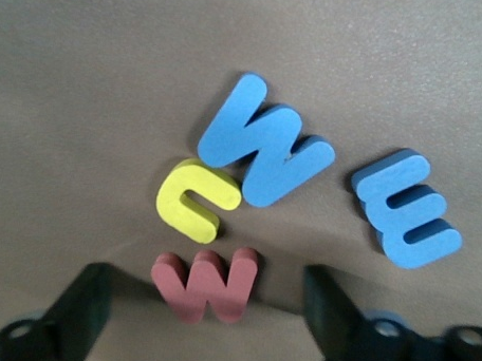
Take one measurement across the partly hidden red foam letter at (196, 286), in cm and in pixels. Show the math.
Real span: about 3.3 cm
Edge pixels: (158, 287), (252, 285)
Apparent span = sqrt((252 - 158)^2 + (287 - 285)^2) = 94 px
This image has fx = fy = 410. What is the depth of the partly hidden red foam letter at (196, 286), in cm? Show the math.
Distance from the camera = focal length * real span / apparent span = 410 * 3.3 / 94 = 14.4 cm
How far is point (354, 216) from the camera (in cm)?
14.0
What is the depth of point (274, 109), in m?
0.130
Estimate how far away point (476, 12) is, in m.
0.125
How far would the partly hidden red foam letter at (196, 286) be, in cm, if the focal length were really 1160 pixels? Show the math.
Distance from the camera = focal length * real span / apparent span = 1160 * 3.3 / 94 = 40.7 cm
